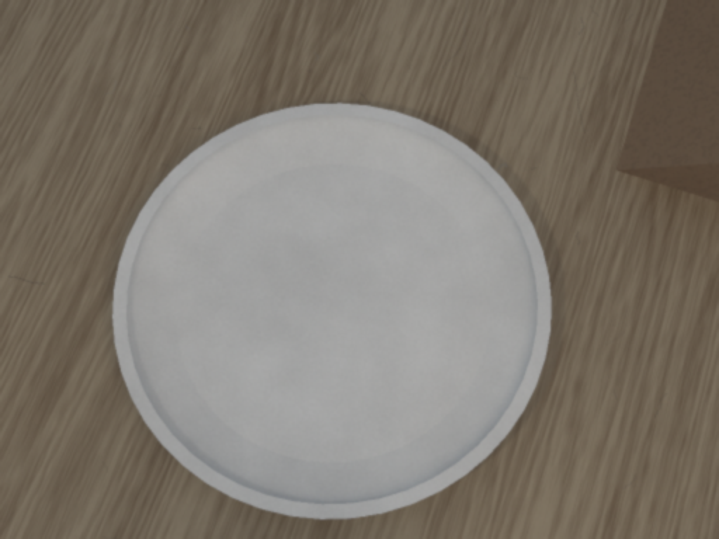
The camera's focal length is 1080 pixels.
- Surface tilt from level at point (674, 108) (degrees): 41
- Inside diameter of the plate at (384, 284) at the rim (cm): 14.9
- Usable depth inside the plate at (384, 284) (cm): 1.1
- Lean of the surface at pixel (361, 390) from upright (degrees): 90
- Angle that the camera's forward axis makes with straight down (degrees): 21
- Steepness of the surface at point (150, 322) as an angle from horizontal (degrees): 23
